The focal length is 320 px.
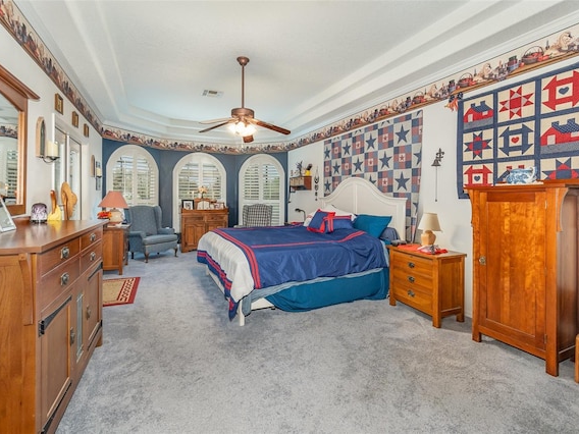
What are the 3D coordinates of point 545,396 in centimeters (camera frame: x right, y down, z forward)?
(159, 112, 198)

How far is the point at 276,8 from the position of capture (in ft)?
9.28

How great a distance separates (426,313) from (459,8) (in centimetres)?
286

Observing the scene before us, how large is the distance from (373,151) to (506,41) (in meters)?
2.00

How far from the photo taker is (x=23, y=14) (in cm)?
252

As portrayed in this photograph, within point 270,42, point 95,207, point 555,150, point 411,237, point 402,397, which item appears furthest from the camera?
point 95,207

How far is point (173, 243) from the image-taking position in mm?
6233

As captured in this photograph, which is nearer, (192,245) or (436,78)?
(436,78)

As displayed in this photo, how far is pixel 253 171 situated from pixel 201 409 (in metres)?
6.41

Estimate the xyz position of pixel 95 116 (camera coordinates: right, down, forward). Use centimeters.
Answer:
(-329, -170, 540)

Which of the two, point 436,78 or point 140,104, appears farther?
point 140,104

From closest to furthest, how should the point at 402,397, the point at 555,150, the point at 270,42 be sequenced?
the point at 402,397, the point at 555,150, the point at 270,42

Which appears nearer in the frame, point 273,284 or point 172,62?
point 273,284

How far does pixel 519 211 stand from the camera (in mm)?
2419

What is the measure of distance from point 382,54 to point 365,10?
99 cm

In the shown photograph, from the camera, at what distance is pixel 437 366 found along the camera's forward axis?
2331 mm

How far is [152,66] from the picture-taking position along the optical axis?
4060 mm

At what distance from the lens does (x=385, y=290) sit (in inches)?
154

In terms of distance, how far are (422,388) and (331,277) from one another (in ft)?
5.26

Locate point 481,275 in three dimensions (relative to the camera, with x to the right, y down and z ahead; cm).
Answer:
(163, 50, 270)

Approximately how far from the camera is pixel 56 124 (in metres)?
3.57

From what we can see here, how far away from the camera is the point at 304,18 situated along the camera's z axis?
2.99 metres

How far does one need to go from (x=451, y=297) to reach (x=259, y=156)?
18.6ft
